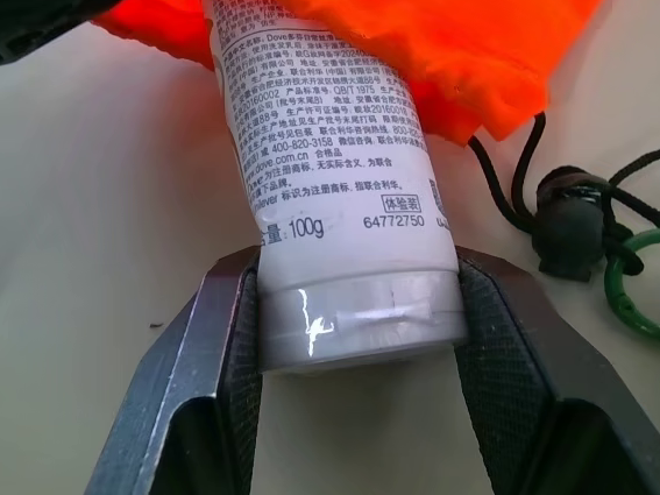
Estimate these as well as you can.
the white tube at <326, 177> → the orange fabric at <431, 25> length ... 2 inches
